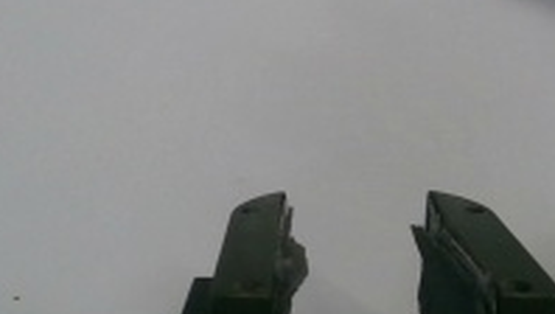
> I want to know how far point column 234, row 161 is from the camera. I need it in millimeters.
around 165 mm
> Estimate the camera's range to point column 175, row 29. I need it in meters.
around 0.19 m
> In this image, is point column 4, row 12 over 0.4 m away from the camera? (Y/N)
N
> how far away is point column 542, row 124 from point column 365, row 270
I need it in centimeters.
around 6 cm
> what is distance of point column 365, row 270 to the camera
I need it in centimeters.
around 14 cm
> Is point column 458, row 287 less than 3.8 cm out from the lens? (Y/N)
N
